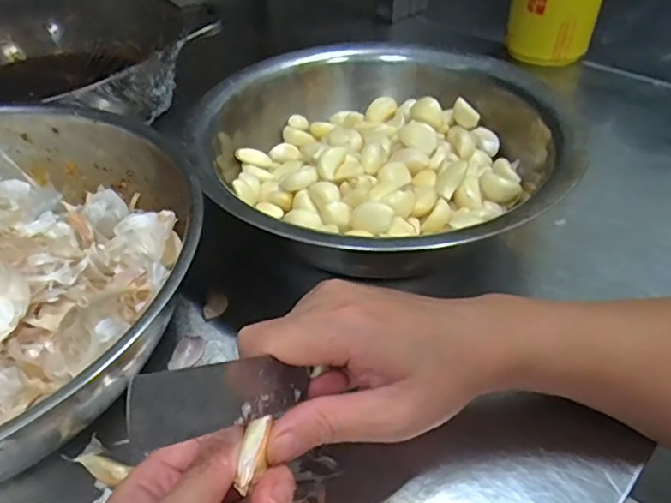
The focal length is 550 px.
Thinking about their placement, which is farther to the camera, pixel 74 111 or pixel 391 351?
pixel 74 111

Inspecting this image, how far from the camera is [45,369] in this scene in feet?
0.927

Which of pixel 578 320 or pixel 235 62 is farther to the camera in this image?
pixel 235 62

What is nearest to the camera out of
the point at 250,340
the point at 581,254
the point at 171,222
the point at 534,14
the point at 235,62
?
the point at 250,340

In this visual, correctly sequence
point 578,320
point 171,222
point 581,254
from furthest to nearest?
point 581,254, point 171,222, point 578,320

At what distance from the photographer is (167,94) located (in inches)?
21.20

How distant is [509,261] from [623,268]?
0.084 meters

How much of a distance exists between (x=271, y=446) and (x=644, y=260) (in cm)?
32.8

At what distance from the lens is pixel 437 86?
1.646ft

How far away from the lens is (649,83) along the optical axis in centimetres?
62.7

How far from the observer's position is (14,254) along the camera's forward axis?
318 millimetres

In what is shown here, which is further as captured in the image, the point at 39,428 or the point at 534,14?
the point at 534,14

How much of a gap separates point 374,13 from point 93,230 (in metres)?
0.639

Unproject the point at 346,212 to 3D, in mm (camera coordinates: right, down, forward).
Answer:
(7, -26, 380)

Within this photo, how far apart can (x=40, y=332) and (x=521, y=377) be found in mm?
253

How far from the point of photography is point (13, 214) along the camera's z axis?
1.111 feet

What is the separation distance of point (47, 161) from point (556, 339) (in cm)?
40.3

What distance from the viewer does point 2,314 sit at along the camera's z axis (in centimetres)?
27.9

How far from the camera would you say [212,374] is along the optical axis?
0.196m

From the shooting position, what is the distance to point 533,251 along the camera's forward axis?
0.423 metres

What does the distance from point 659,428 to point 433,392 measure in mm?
137

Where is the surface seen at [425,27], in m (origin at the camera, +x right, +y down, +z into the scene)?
(0.129, -0.322, 0.819)

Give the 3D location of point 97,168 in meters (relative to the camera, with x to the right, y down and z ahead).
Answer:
(-0.192, -0.067, 0.440)
